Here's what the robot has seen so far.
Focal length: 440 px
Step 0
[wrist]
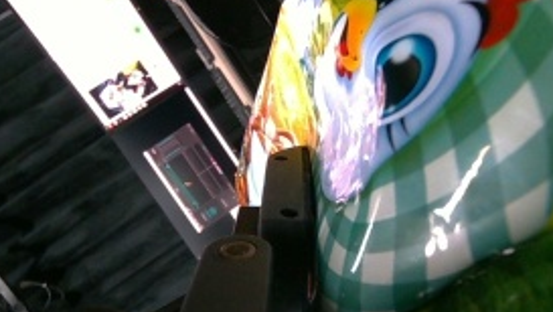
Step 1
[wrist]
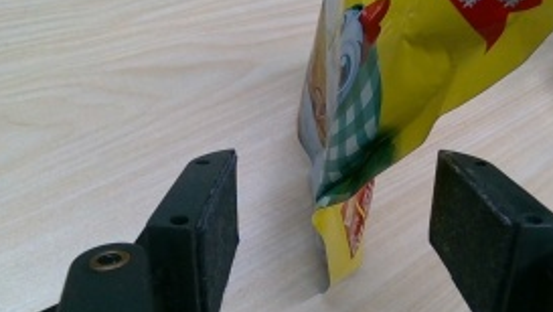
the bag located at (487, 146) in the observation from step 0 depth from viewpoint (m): 0.06
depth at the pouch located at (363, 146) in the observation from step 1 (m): 0.11
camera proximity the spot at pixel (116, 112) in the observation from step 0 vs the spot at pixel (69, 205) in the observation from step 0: spot at pixel (116, 112) in the observation from step 0
